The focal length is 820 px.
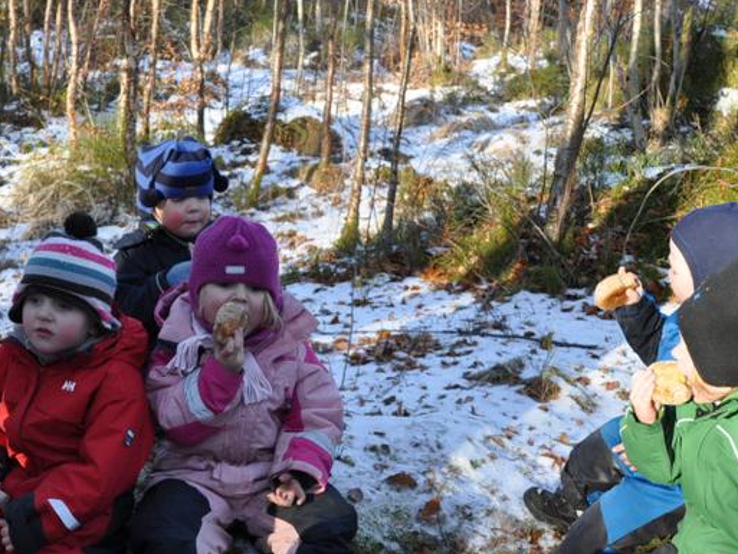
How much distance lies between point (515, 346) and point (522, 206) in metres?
2.20

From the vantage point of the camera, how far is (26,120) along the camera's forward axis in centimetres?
1647

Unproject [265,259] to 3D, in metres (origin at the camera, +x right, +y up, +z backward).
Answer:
(-0.41, 0.06, -3.20)

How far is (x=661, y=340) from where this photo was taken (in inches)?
144

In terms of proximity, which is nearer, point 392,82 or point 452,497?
point 452,497

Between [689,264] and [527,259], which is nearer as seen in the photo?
[689,264]

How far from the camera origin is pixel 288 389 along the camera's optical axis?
3.28m

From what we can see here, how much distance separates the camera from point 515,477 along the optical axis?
427 centimetres

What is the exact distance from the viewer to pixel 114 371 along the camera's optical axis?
3046 millimetres

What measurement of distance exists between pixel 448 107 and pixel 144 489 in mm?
14387

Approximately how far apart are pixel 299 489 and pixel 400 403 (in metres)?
1.82

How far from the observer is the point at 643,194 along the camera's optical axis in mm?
7666

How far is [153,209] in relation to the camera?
4.26 m

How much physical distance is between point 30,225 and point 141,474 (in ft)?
25.6

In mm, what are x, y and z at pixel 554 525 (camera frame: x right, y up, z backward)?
(877, -1187, -3909)

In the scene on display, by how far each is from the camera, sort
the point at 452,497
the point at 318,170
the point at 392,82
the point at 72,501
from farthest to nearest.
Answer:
the point at 392,82, the point at 318,170, the point at 452,497, the point at 72,501

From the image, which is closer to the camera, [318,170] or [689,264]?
[689,264]

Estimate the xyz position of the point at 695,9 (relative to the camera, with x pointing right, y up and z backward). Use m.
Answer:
(4.34, 3.55, -11.78)

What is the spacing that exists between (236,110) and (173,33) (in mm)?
5214

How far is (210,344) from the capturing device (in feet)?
10.3

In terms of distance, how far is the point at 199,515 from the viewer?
118 inches

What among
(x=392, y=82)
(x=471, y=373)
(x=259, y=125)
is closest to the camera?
(x=471, y=373)

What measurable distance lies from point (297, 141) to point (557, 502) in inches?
423
